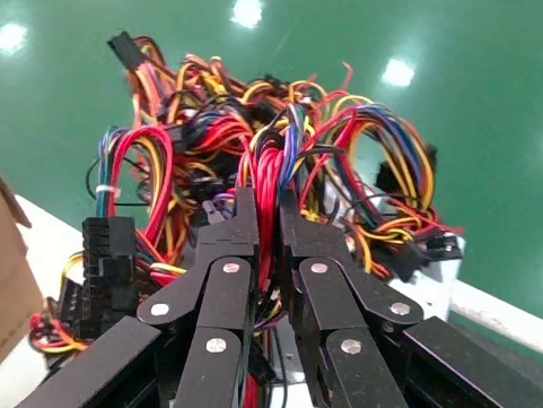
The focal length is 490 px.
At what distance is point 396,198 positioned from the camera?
346 mm

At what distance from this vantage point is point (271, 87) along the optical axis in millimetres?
378

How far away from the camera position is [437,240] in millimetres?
343

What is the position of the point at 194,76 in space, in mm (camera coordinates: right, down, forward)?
(-50, -82, 314)

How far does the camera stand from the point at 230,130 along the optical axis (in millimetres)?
288

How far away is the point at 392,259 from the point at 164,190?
0.502 feet

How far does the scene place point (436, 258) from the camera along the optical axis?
342 millimetres

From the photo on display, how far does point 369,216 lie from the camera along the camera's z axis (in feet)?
1.104

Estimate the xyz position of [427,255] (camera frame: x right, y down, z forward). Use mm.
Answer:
(103, 35, 337)

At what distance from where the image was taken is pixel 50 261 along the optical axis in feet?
2.100

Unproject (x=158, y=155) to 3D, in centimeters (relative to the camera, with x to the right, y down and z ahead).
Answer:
(-6.5, -2.8, 27.7)

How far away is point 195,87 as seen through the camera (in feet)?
1.014

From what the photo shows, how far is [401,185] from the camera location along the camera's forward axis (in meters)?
0.348

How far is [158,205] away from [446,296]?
0.204 meters

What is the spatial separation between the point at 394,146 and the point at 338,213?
0.193 ft
